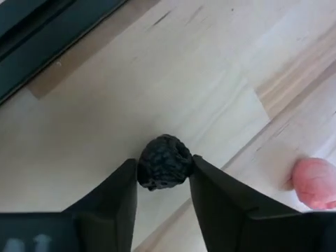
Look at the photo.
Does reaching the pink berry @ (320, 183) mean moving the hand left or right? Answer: right
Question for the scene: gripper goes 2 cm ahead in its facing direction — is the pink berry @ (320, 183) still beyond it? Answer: nope
